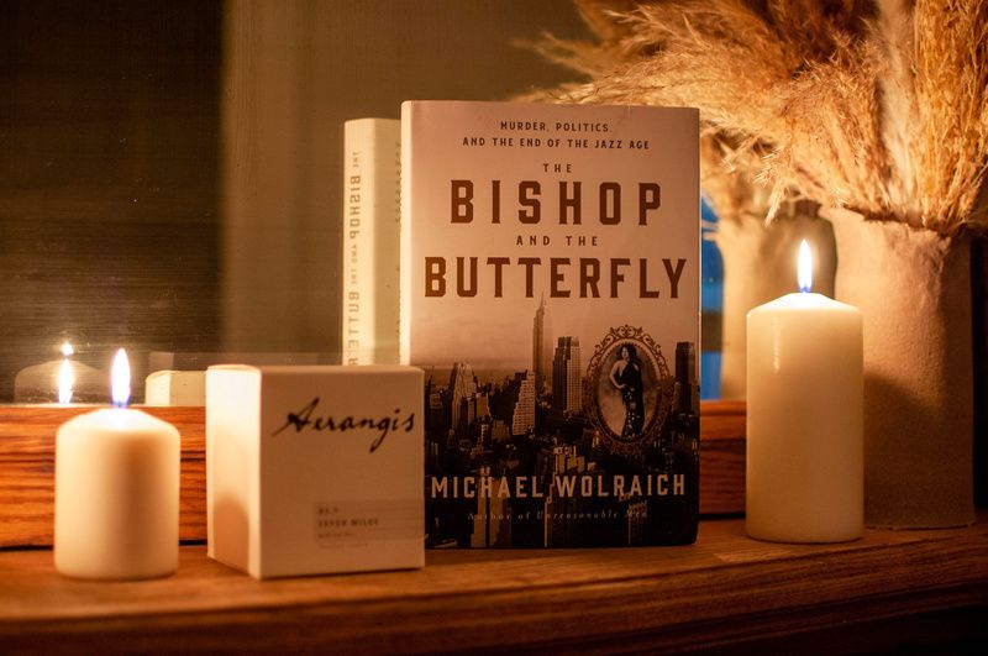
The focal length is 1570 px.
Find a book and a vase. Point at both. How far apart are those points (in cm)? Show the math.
Book: pixel (552, 320), depth ≈ 82.6 cm
Vase: pixel (913, 368), depth ≈ 89.3 cm
Gap in the image plane ≈ 20.9 cm
Depth gap = 89.3 - 82.6 = 6.7 cm
Straight-line distance = √(gap in the image plane² + depth gap²) = √(20.9² + 6.7²) = 21.9 cm
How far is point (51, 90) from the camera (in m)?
0.877
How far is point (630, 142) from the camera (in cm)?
83.7
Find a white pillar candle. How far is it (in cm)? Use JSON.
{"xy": [804, 416], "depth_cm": 85.1}
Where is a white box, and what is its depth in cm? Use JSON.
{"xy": [315, 470], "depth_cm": 75.0}
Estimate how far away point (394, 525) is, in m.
0.765
